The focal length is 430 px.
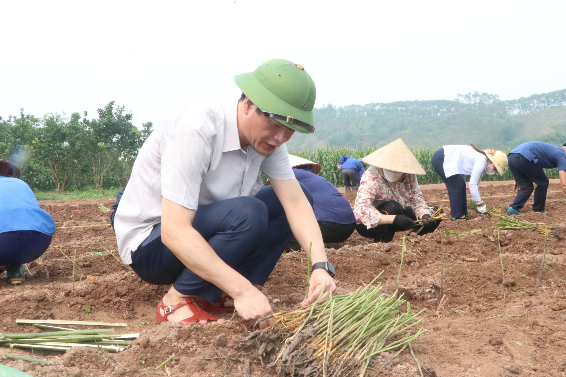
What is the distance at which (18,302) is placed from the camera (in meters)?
2.08

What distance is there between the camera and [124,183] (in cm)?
1495

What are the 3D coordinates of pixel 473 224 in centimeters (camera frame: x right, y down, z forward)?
(214, 41, 482)

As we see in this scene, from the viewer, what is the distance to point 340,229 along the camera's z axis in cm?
369

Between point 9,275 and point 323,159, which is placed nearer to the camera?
point 9,275

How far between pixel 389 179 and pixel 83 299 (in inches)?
107

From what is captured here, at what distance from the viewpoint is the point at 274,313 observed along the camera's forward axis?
6.28ft

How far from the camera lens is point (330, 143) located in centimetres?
6475

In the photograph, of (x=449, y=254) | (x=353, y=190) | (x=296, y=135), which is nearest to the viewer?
(x=449, y=254)

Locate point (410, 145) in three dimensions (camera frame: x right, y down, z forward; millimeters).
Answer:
(16585, -5656, 55906)

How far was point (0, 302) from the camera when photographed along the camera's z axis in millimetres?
2064

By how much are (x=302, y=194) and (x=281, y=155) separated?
0.22 m

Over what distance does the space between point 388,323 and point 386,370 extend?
16 centimetres

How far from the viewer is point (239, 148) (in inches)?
72.8

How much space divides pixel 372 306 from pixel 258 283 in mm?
692

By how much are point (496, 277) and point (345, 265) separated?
951mm

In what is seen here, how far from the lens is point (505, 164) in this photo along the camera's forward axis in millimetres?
5590

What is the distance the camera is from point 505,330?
1.90 metres

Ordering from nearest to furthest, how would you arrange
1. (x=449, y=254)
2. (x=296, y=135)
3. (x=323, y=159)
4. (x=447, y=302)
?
(x=447, y=302) → (x=449, y=254) → (x=323, y=159) → (x=296, y=135)

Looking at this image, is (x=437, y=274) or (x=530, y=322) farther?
(x=437, y=274)

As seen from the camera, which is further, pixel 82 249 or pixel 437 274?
pixel 82 249

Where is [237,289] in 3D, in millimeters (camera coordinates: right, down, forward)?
(-167, 372, 1576)

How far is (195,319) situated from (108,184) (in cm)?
1520
